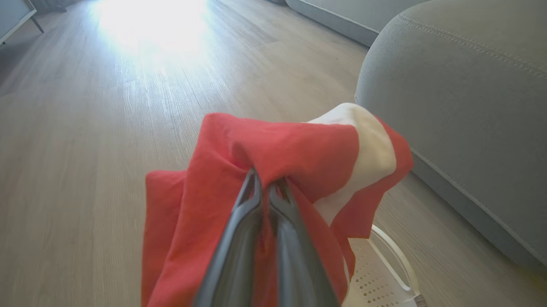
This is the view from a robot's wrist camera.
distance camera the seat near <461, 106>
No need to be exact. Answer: 342mm
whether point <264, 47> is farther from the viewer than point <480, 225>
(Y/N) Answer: Y
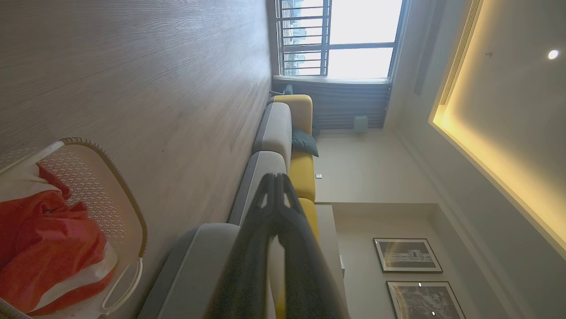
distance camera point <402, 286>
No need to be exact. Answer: 2256mm
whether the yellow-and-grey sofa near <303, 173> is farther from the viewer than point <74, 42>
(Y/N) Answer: Y
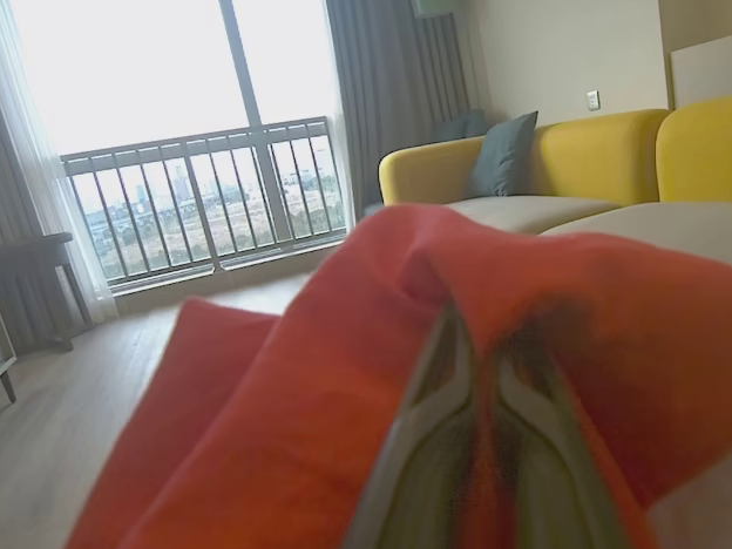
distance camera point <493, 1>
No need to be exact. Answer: 3387mm
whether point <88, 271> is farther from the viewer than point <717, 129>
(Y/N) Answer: Y
